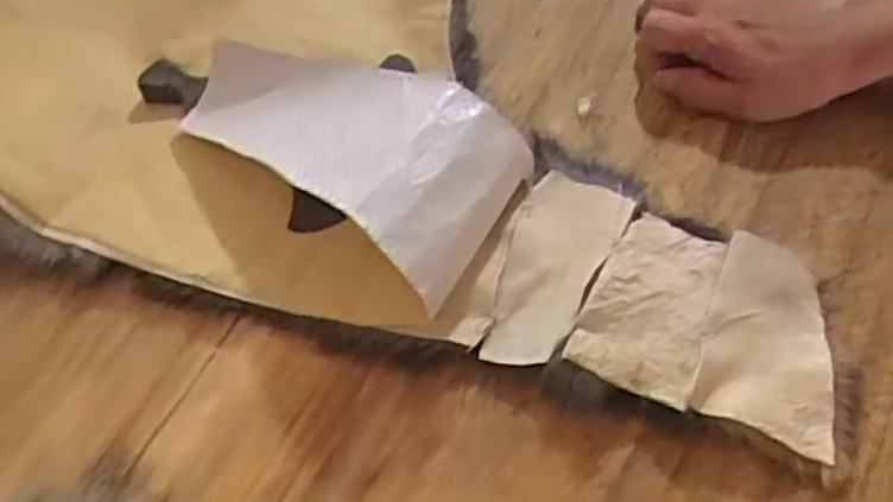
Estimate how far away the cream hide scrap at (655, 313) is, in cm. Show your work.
Endpoints: (683, 230), (620, 388)
True size ≈ 7.9 cm
Size in pixels = √((683 - 620)² + (388 - 230)²) = 170 px
Focal length ≈ 890 px
Depth = focal length · true size / size in pixels = 890 · 7.9 / 170 = 41.4 cm
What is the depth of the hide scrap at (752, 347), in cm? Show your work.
Endpoints: (737, 231), (833, 463)
True size ≈ 11.4 cm
Size in pixels = √((833 - 737)² + (463 - 231)²) = 251 px
Depth = focal length · true size / size in pixels = 890 · 11.4 / 251 = 40.4 cm
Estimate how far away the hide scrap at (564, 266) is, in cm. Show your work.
Endpoints: (589, 184), (499, 363)
True size ≈ 9.8 cm
Size in pixels = √((589 - 499)² + (363 - 184)²) = 200 px
Depth = focal length · true size / size in pixels = 890 · 9.8 / 200 = 43.6 cm
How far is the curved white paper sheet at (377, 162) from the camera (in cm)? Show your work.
Endpoints: (217, 40), (484, 241)
True size ≈ 17.6 cm
Size in pixels = √((484 - 217)² + (241 - 40)²) = 334 px
Depth = focal length · true size / size in pixels = 890 · 17.6 / 334 = 46.9 cm
